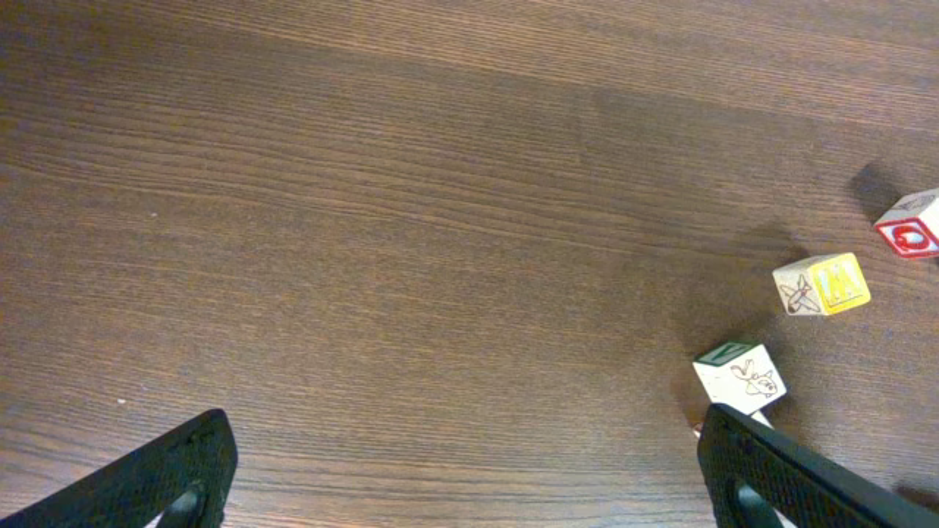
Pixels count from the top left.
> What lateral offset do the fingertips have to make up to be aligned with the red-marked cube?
Right 27 cm.
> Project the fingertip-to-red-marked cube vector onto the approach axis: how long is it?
Roughly 20 cm.
